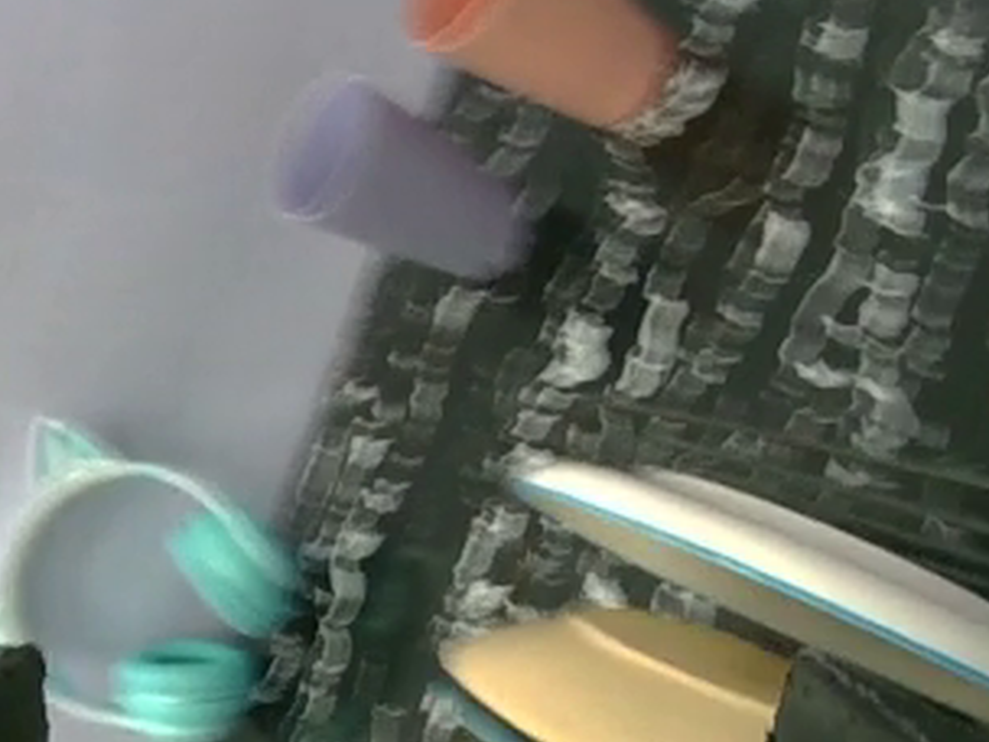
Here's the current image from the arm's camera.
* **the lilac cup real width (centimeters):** 8
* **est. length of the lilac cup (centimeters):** 15
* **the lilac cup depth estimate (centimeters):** 70
